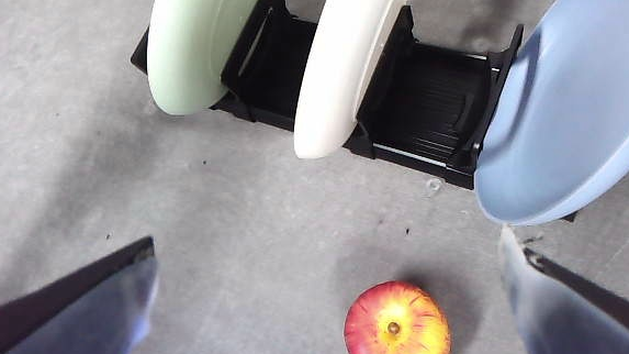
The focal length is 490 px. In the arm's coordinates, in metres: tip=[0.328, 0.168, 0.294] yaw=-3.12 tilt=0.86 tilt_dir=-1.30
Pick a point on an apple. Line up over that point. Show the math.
Apple: at (399, 336)
Where the gripper would land: (422, 335)
Offset right in the picture ~ -0.015 m
Offset up in the picture ~ -0.001 m
Picture right, in the arm's axes = (cos(yaw), sin(yaw)) = (cos(-3.12), sin(-3.12)) = (-1.000, -0.022)
Picture up, in the arm's axes = (-sin(yaw), cos(yaw)) = (0.022, -1.000)
Move = offset right * picture right + offset up * picture up = -0.015 * (-1.000, -0.022) + (-0.001) * (0.022, -1.000) = (0.015, 0.001) m
Target = tip + move = (0.328, 0.168) + (0.015, 0.001) = (0.343, 0.169) m
Distance to move = sqrt(0.015**2 + 0.001**2) = 0.015 m
Lined up before moving (within 0.02 m)? 0.015 < 0.02, so yes
